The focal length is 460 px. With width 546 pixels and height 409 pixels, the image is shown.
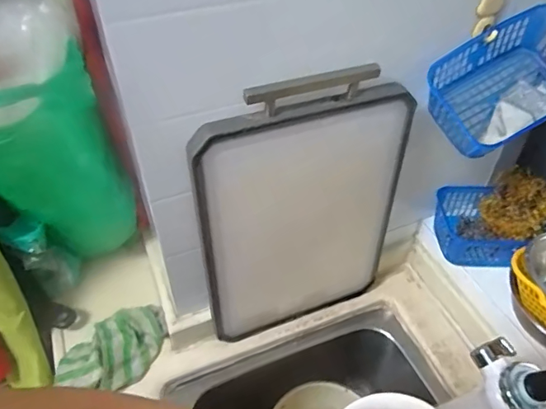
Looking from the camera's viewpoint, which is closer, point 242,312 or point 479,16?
point 479,16

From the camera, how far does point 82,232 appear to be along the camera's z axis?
2.187ft

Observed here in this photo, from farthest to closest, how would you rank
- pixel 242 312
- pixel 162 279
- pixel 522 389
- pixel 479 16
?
pixel 162 279 > pixel 242 312 > pixel 479 16 > pixel 522 389

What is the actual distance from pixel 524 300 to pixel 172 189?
17.26 inches

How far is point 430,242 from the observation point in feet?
2.483

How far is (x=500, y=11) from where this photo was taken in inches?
20.24

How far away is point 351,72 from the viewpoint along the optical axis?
0.467 m

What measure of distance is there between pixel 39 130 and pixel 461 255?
0.577 m

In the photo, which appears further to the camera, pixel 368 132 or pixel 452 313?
pixel 452 313

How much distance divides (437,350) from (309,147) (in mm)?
395

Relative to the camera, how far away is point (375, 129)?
0.527 m

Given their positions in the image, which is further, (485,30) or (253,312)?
(253,312)

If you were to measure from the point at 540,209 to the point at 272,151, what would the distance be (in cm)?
43.9

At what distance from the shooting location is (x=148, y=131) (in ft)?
1.479

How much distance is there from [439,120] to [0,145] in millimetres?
499

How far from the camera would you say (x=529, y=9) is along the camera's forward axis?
1.709 feet

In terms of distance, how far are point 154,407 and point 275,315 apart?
0.298 meters

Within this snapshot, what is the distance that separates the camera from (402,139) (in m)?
0.556

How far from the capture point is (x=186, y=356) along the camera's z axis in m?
0.687

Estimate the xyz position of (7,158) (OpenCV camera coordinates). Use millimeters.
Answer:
(-299, -52, 519)

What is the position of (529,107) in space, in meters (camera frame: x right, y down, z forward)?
(0.308, -0.117, 0.554)

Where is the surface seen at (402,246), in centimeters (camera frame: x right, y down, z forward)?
(22.0, 7.1, 78.1)

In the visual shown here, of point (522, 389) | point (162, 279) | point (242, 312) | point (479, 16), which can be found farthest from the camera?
point (162, 279)
